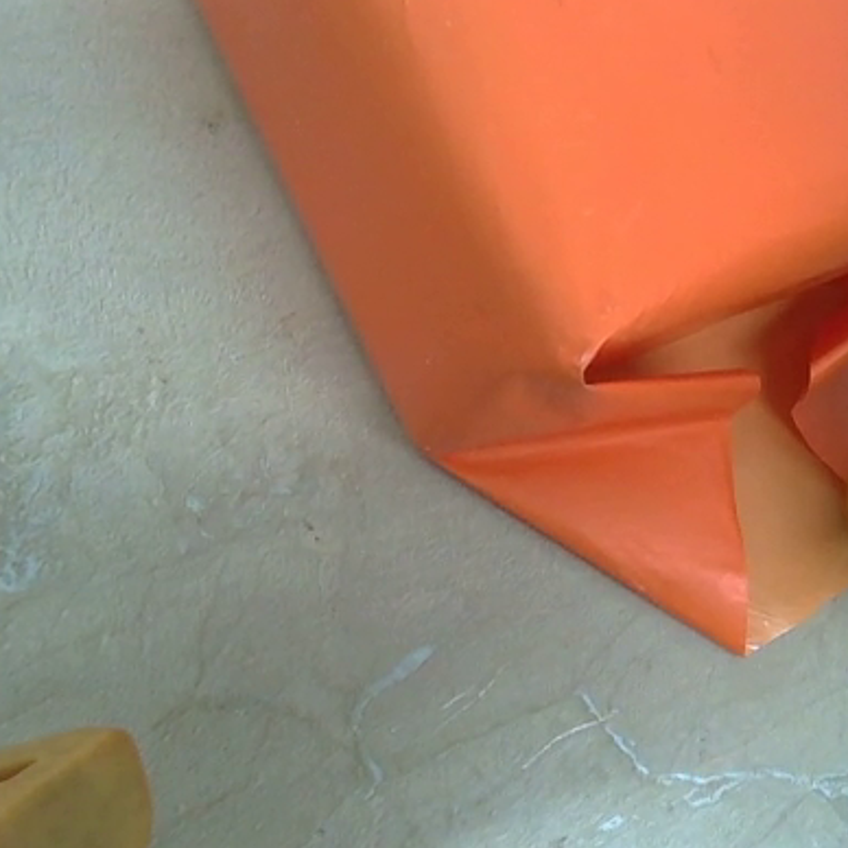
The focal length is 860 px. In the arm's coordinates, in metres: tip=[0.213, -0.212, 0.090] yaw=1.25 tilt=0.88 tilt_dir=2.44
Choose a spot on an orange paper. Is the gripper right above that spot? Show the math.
Orange paper: at (628, 184)
Going straight down, the gripper lands at: (392, 752)
Offset right in the picture ≈ 0.011 m
Offset up in the picture ≈ 0.079 m
Picture right, in the arm's axes = (cos(yaw), sin(yaw)) = (cos(1.25), sin(1.25)) = (0.315, 0.949)
Picture up, in the arm's axes = (-sin(yaw), cos(yaw)) = (-0.949, 0.315)
Move = offset right × picture right + offset up × picture up = 0.011 × (0.315, 0.949) + 0.079 × (-0.949, 0.315) = (-0.072, 0.035) m
Goal = tip + move = (0.213, -0.212) + (-0.072, 0.035) = (0.141, -0.177) m
Distance to move = √((-0.072)² + 0.035²) = 0.080 m
Lined up (within 0.02 m)? 0.080 ≥ 0.02, so no
